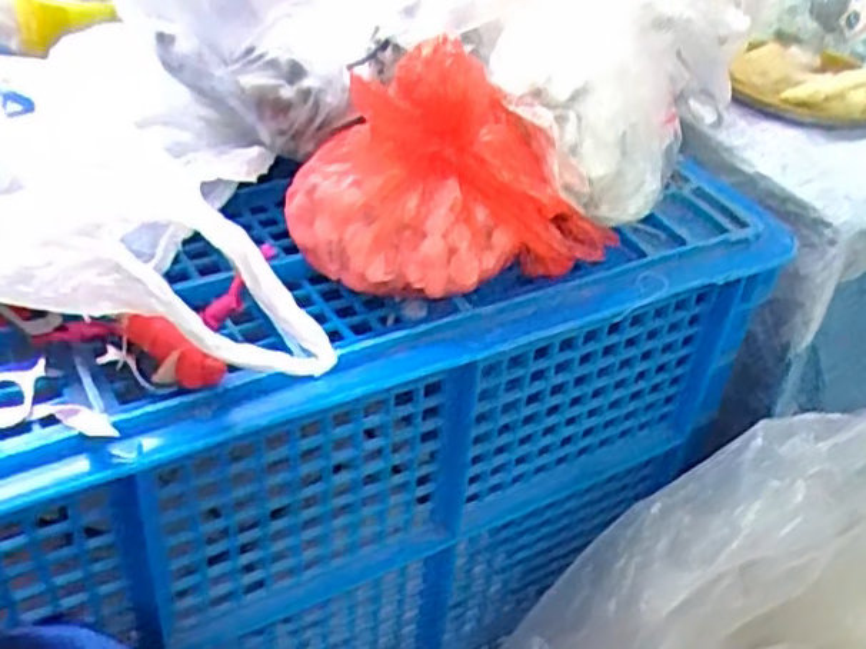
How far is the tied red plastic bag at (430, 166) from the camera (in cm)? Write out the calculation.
Endpoints: (289, 235), (616, 235)
Real span ≈ 17.3 cm
Apparent span = 616 − 289 = 327 px
Focal length ≈ 930 px
Depth = focal length × real span / apparent span = 930 × 17.3 / 327 = 49.2 cm
